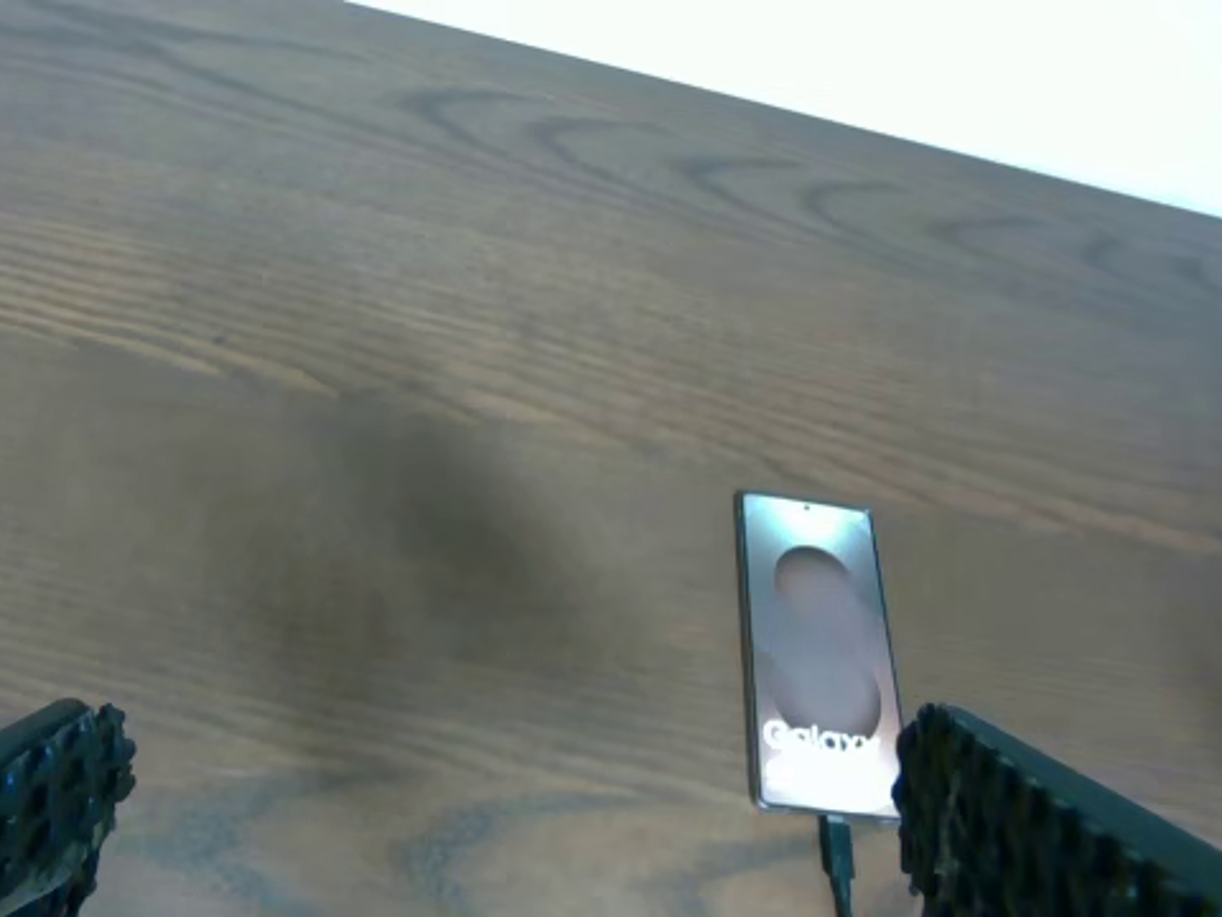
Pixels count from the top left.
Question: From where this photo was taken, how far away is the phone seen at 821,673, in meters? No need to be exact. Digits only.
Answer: 0.40

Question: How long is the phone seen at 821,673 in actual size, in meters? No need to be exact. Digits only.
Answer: 0.16

